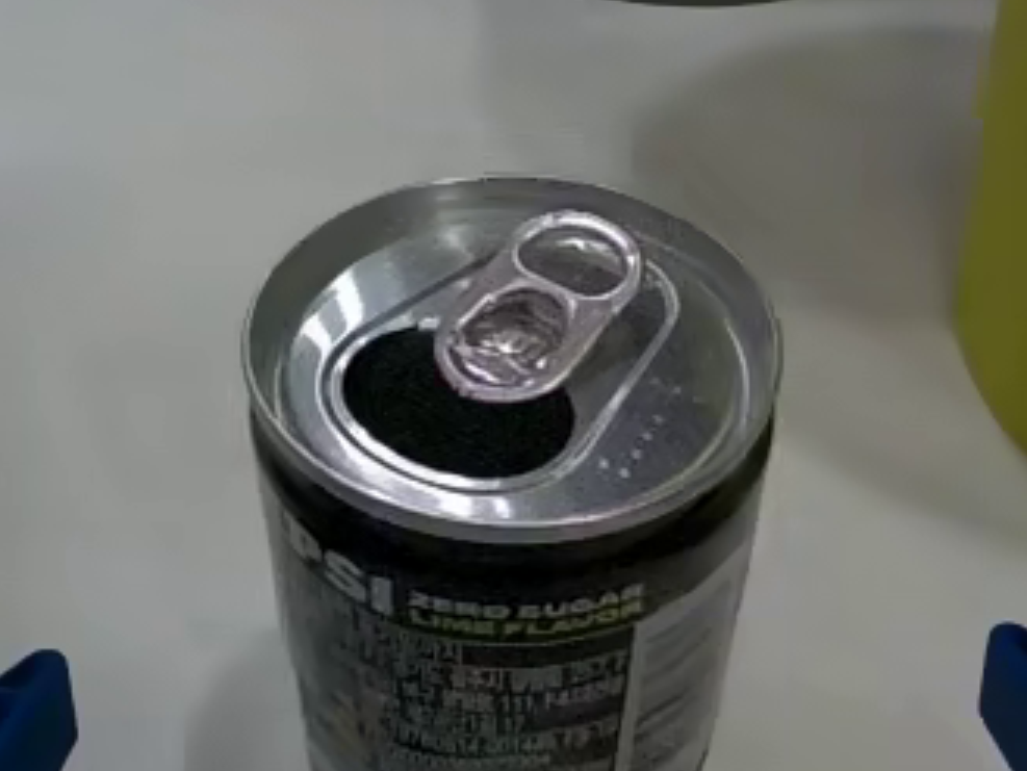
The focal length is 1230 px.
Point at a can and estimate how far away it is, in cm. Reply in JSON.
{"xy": [513, 569], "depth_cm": 10.5}
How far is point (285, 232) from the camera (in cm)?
30.9
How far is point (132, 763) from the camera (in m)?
0.195
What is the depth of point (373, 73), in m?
0.373
